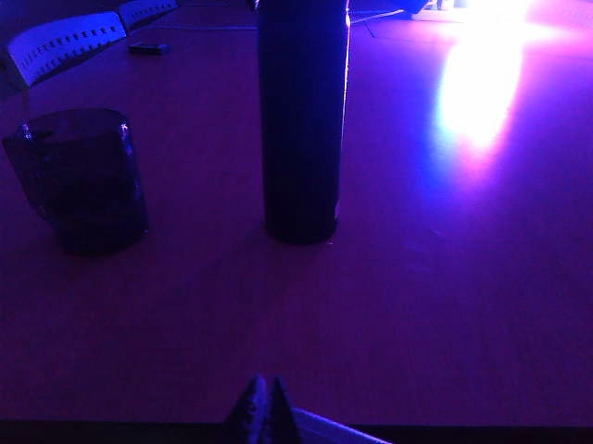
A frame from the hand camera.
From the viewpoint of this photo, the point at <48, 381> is 0.24 m away.
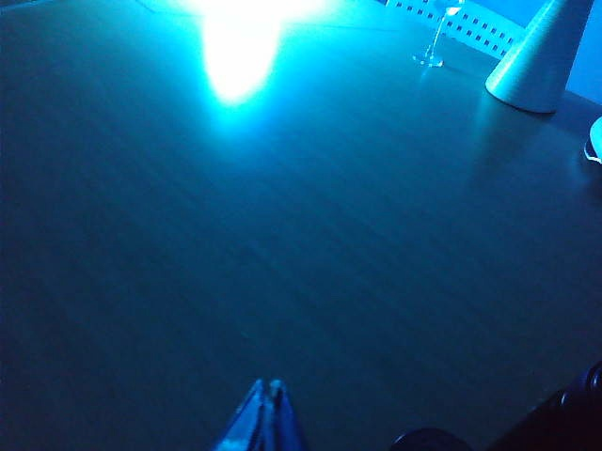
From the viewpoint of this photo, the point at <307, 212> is 0.59 m away.
